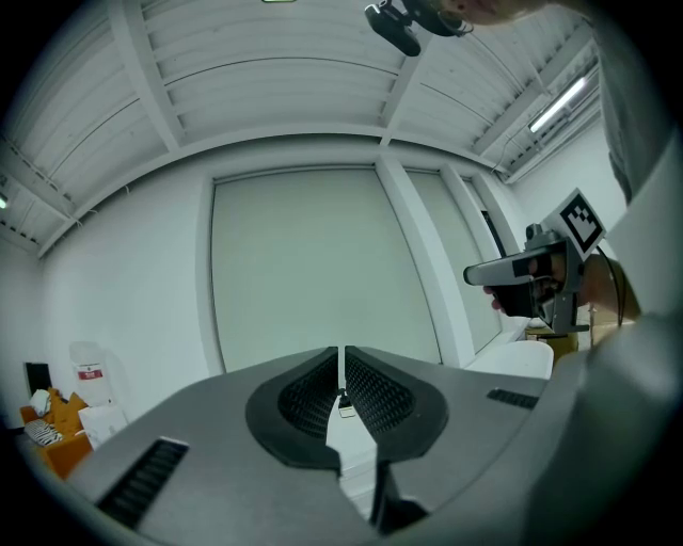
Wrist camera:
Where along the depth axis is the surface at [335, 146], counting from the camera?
It's 1.21 meters away.
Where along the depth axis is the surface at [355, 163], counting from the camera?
It's 1.40 meters away.
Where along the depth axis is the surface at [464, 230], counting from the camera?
It's 1.56 meters away.
